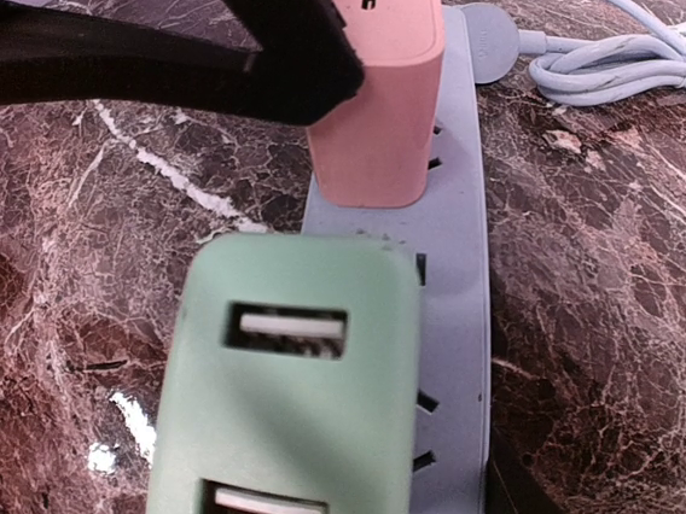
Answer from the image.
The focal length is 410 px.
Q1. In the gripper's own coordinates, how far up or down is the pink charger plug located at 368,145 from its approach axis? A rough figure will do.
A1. up by 7 cm

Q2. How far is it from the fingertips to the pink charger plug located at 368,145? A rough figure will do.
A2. 7 cm

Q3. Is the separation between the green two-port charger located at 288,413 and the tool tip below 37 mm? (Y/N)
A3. N

